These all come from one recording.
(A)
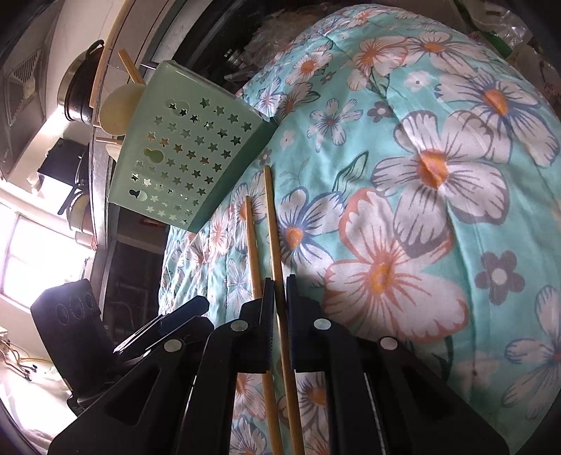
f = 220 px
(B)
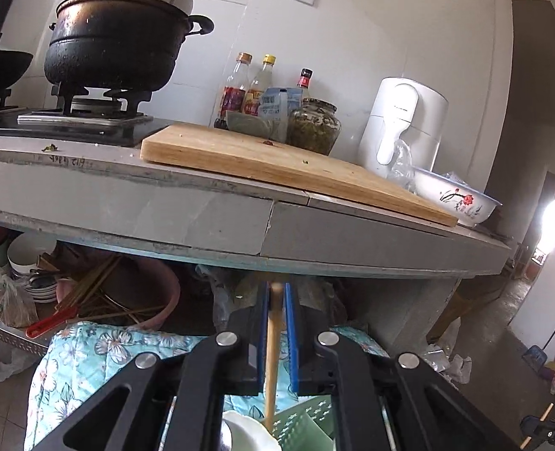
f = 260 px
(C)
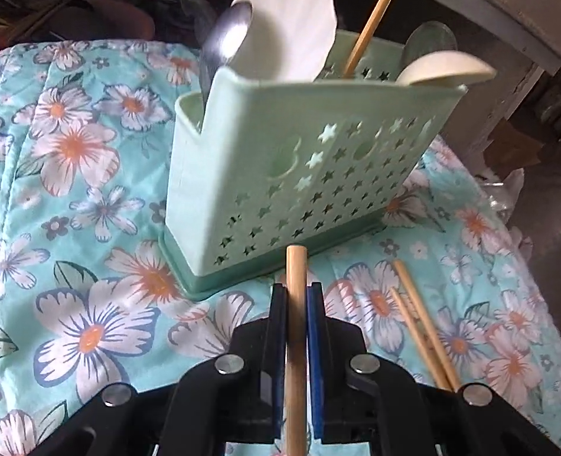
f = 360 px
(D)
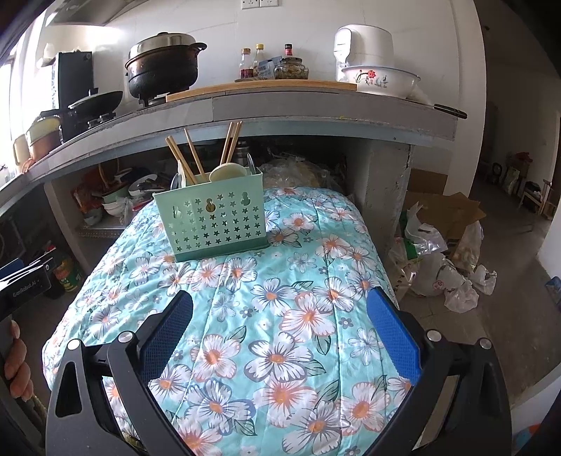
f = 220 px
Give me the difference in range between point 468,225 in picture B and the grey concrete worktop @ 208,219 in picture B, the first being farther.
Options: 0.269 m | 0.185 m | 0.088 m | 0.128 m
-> 0.185 m
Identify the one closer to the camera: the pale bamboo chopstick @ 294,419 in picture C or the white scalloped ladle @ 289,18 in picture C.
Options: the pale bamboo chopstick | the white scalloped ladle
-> the pale bamboo chopstick
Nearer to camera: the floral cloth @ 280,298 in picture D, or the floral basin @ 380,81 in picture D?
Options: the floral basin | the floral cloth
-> the floral cloth
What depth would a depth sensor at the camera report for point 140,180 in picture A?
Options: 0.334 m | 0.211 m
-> 0.211 m
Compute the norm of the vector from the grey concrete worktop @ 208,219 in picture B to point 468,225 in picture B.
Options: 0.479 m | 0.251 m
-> 0.479 m
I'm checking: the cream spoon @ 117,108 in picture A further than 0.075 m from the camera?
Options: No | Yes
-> Yes
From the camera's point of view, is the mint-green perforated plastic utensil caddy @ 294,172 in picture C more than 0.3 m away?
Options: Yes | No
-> No
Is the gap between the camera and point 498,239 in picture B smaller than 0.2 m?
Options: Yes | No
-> No
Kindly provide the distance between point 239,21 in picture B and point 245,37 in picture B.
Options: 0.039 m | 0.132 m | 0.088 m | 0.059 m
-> 0.059 m
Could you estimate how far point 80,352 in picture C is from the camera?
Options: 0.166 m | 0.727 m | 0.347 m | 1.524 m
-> 0.166 m
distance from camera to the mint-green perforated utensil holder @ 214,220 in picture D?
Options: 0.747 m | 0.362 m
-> 0.362 m
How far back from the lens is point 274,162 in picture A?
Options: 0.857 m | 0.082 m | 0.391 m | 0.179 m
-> 0.179 m
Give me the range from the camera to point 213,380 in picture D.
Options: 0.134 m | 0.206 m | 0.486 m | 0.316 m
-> 0.206 m
